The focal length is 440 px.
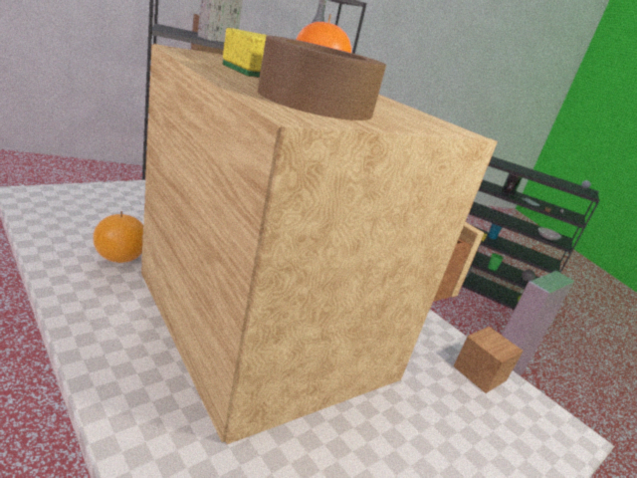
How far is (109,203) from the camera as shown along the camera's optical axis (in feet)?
2.834

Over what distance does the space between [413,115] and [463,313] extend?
2.026 meters

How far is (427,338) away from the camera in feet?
2.292

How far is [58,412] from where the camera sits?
1328 mm

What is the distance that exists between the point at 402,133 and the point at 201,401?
0.359 metres

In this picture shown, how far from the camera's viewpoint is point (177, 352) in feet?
1.827

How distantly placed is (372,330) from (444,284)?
0.127 m

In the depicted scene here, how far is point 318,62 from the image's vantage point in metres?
0.358

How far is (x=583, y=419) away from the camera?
1806 millimetres

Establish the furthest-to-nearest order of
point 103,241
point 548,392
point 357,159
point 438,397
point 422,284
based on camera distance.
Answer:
point 548,392, point 103,241, point 438,397, point 422,284, point 357,159

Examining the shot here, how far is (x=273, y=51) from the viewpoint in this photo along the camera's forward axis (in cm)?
37.5

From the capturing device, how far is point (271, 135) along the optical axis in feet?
1.056

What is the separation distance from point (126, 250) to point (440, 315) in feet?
6.172

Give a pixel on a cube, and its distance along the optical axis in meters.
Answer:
(487, 358), 0.604 meters

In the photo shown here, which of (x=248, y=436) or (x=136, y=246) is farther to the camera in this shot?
(x=136, y=246)

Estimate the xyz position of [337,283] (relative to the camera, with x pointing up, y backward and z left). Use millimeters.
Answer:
(-43, -427, -19)

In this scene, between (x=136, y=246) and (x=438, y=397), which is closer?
(x=438, y=397)

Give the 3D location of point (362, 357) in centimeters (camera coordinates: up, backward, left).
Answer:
(-13.7, -51.7, -5.2)
